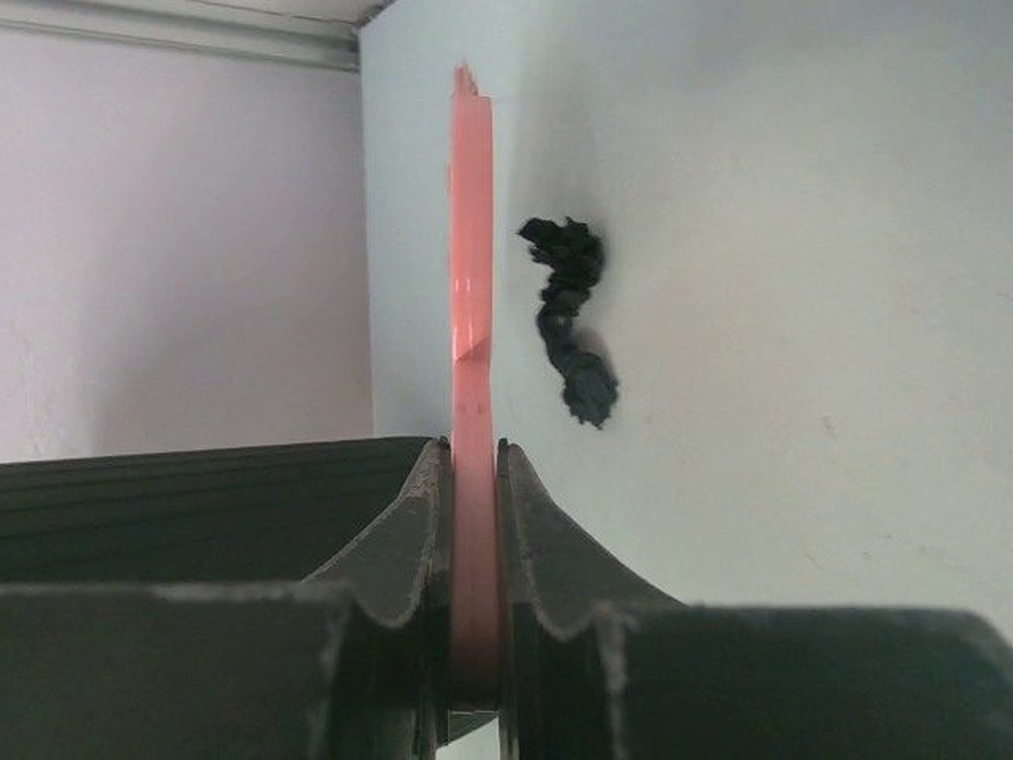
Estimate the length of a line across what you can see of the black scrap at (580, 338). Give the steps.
Actual span ~ 8.6 cm
Edges: (557, 223), (599, 428)
Span in pixels = sqrt((599 - 557)**2 + (428 - 223)**2) = 209 px
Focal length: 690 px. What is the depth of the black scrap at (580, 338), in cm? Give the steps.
Depth = focal length * actual span / span in pixels = 690 * 8.6 / 209 = 28.4 cm
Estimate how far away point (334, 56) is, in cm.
52.1
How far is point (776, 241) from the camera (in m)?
0.20
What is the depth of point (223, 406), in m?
0.55
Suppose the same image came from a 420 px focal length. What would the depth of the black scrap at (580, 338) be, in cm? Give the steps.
Depth = focal length * actual span / span in pixels = 420 * 8.6 / 209 = 17.3 cm
